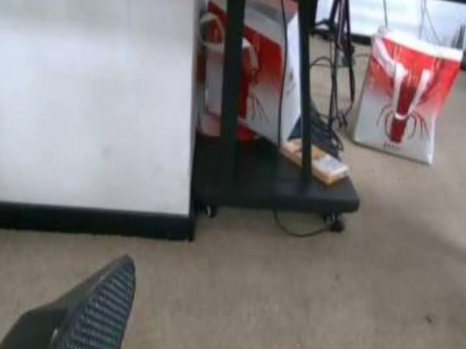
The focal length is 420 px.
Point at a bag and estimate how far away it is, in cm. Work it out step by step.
Position in the image: (410, 72)
Opposite edges: (364, 83), (442, 107)
Size in the image = √((442 − 364)² + (107 − 83)²) = 82 px
Actual size ≈ 26.5 cm
Depth = focal length × actual size ÷ size in the image = 420 × 26.5 ÷ 82 = 135.7 cm
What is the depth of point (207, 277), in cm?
86.5
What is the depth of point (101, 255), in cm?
86.3
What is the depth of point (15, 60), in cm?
76.1
